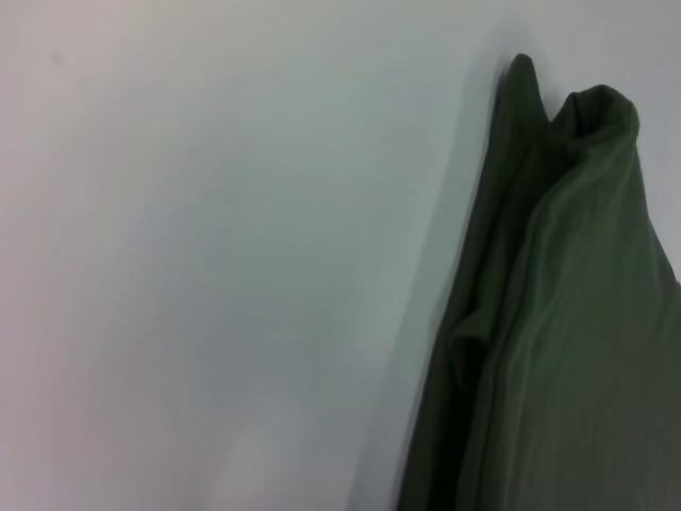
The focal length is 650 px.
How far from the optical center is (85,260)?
129mm

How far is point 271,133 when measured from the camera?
0.170m

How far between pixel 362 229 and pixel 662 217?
324mm

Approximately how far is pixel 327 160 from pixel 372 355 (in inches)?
2.35

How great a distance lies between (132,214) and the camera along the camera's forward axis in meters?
0.137

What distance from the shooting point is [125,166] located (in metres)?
0.137

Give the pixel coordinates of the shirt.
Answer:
(575,320)

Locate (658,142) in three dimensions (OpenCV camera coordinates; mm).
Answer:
(219, -79, 441)

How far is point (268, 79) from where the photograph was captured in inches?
6.70

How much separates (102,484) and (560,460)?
21.0 cm

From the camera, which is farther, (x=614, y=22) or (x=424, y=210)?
(x=614, y=22)

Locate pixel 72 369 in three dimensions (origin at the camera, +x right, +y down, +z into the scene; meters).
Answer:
(-0.050, 0.021, 0.125)

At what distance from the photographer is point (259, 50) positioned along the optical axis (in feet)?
0.553

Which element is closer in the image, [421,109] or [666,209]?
[421,109]

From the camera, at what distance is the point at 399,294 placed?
8.16 inches

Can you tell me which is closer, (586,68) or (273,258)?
(273,258)

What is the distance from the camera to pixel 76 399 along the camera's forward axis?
0.412ft
